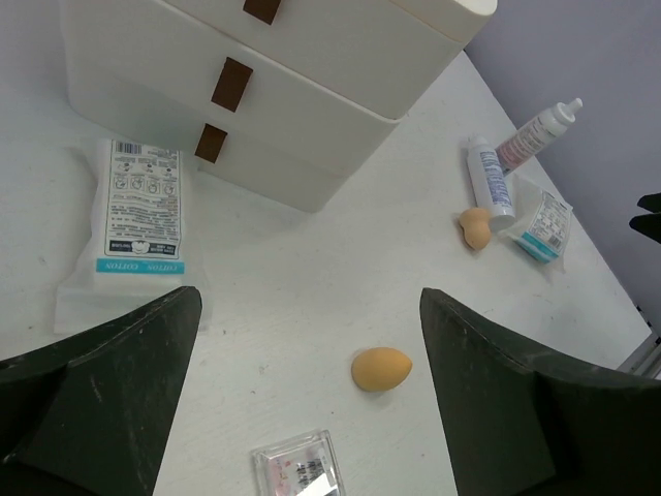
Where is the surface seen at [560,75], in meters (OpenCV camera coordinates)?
(0.441, -0.327, 0.744)

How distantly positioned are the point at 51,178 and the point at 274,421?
0.900 ft

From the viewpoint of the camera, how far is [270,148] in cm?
36.3

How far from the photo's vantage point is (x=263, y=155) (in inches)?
14.59

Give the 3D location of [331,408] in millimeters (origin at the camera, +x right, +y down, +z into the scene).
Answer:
(7, 139, 359)

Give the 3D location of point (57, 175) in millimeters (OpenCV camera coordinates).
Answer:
(-223, -65, 338)

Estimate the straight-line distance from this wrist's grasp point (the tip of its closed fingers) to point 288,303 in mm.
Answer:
241

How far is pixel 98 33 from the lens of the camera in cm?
29.0

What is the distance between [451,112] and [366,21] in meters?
0.470

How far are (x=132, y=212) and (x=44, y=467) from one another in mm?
263

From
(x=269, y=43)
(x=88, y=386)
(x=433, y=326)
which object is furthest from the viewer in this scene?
(x=269, y=43)

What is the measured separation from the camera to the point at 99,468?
0.086 meters

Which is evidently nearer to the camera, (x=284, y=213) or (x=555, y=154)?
(x=284, y=213)

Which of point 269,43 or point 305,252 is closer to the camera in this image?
point 269,43

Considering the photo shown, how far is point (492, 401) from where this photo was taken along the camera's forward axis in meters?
0.088

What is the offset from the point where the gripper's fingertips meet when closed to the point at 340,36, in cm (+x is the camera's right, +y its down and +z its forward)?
(1.7, -16.1, 12.1)

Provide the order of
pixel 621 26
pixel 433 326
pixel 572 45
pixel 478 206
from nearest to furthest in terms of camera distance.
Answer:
pixel 433 326 → pixel 478 206 → pixel 621 26 → pixel 572 45

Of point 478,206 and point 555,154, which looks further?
point 555,154

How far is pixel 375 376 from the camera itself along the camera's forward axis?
0.366 meters

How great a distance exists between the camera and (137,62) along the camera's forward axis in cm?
30.6

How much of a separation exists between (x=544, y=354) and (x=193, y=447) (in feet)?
0.933

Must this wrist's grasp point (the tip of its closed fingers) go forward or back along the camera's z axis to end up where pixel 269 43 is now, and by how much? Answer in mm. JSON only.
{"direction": "forward", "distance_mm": 126}

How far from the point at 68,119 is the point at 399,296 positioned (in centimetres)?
36.9

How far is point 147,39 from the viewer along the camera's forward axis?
288 mm

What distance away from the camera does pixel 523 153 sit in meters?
0.589

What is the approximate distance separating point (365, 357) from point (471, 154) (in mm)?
388

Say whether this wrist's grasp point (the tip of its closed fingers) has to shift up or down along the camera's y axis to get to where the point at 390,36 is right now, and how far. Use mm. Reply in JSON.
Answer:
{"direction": "up", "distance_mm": 161}
